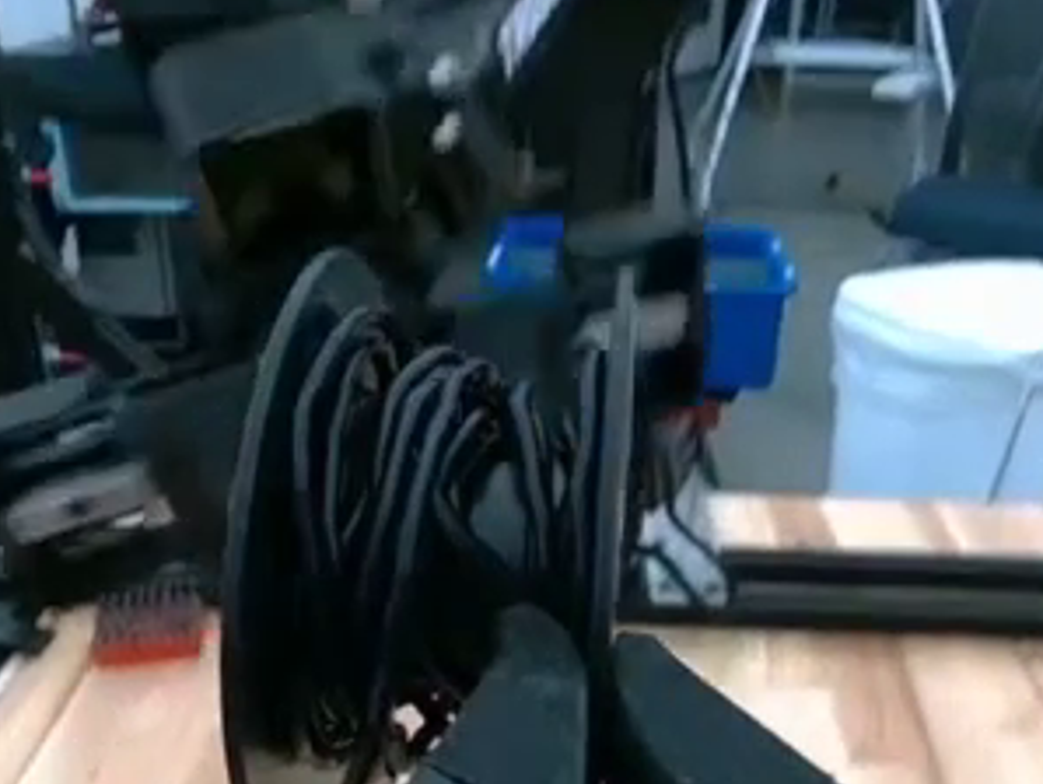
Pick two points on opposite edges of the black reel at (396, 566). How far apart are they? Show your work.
Actual size ~ 4.2 cm
Opposite edges: (225, 553), (616, 583)
Apparent size = sqrt((616 - 225)**2 + (583 - 553)**2) = 392 px
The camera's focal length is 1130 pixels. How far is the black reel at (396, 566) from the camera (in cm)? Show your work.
Distance = focal length * actual size / apparent size = 1130 * 4.2 / 392 = 12.1 cm
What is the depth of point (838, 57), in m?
4.669
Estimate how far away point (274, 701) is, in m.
0.126
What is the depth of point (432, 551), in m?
0.127
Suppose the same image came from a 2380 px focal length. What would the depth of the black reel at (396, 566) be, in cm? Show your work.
Distance = focal length * actual size / apparent size = 2380 * 4.2 / 392 = 25.5 cm
